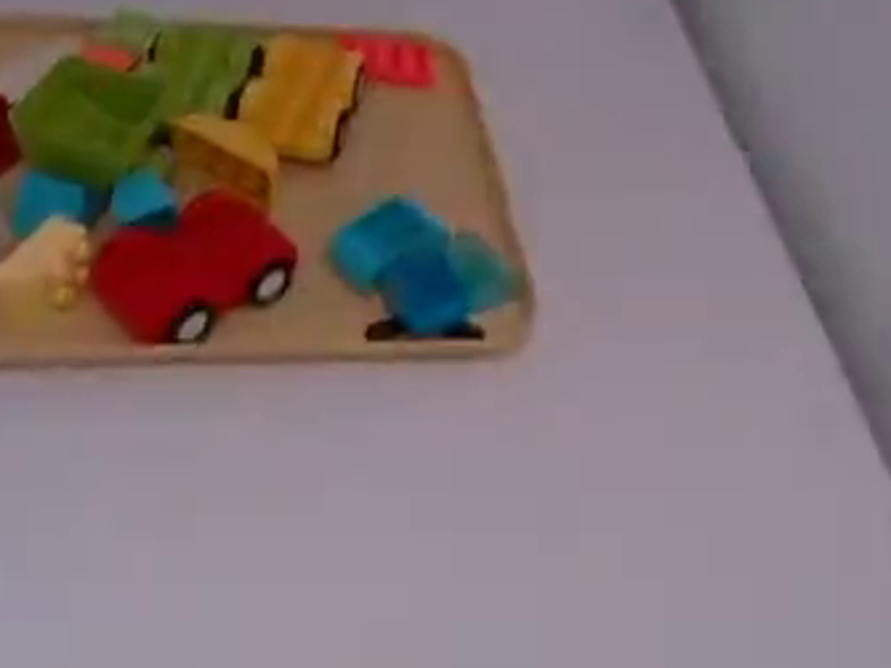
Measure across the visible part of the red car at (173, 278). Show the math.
True span ≈ 9.2 cm
Edges: (109, 312), (274, 226)
Apparent span = √((274 - 109)² + (312 - 226)²) = 186 px
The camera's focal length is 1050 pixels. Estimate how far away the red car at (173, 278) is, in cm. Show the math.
Distance = focal length · true span / apparent span = 1050 · 9.2 / 186 = 51.9 cm
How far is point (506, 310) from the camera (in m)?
0.546
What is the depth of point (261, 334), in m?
0.513
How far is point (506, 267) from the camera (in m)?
0.556
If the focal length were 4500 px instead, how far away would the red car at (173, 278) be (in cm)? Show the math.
Distance = focal length · true span / apparent span = 4500 · 9.2 / 186 = 222.6 cm
